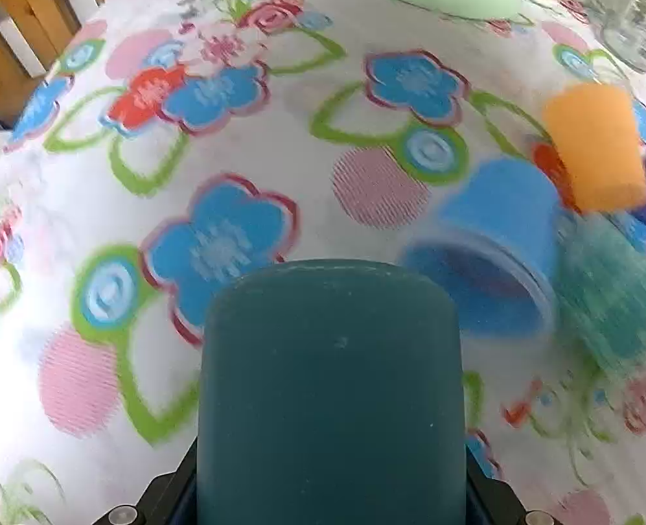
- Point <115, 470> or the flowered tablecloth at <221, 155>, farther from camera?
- The flowered tablecloth at <221, 155>.
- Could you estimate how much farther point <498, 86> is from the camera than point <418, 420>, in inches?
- 7.7 inches.
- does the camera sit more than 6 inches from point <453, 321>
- No.
